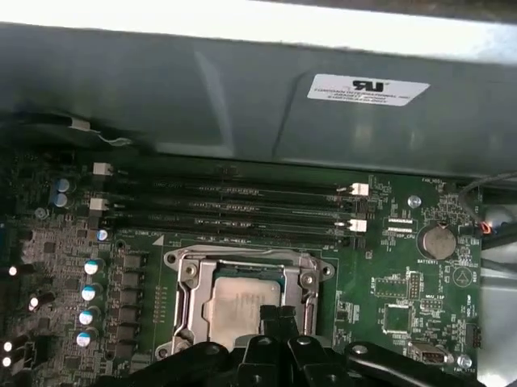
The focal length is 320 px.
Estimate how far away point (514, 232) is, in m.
0.21
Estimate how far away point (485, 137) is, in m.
0.12
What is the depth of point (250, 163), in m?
0.20
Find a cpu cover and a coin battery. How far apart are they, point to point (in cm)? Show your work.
Cpu cover: pixel (184, 273), depth ≈ 18.6 cm
Coin battery: pixel (436, 239), depth ≈ 19.1 cm
Offset in the image plane ≈ 15.1 cm
Depth offset = 19.1 − 18.6 = 0.5 cm
Distance = √(offset in the image plane² + depth offset²) = √(15.1² + 0.5²) = 15.1 cm
